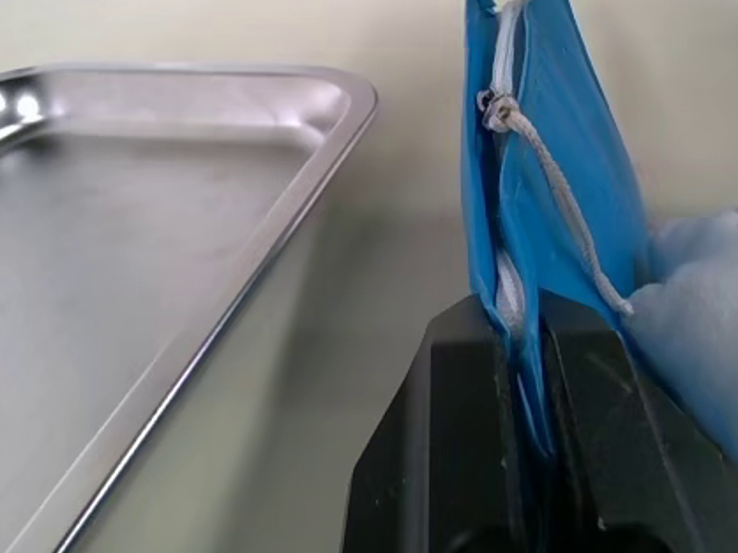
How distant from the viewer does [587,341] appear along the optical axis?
0.072 metres

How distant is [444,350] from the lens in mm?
72

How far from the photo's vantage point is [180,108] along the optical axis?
0.325m

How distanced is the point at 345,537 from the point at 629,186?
11.7 centimetres

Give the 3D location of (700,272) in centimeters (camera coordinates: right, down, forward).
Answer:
(6.0, -0.1, 12.1)

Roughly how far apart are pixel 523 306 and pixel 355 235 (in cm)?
16.3

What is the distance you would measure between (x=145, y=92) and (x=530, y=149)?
0.270 meters

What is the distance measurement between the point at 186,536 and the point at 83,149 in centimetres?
23.1

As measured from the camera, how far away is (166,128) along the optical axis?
0.331 metres

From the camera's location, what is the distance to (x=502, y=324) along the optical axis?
0.077m

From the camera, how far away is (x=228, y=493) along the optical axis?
16.8 cm

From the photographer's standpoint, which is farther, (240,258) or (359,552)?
(240,258)

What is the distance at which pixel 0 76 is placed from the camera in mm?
345

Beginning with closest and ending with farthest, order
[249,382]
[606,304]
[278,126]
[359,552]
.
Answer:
[359,552] → [606,304] → [249,382] → [278,126]

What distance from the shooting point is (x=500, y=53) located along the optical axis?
0.107m

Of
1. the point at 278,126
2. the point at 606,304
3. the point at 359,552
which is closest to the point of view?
the point at 359,552

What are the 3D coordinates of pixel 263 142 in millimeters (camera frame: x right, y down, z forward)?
(-45, -59, 307)

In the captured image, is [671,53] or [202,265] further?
[671,53]

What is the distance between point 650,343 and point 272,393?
105mm

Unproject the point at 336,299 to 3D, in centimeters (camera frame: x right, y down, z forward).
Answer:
(-0.9, 0.7, 21.5)

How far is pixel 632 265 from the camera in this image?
0.138 m

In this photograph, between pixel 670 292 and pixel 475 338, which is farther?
pixel 670 292
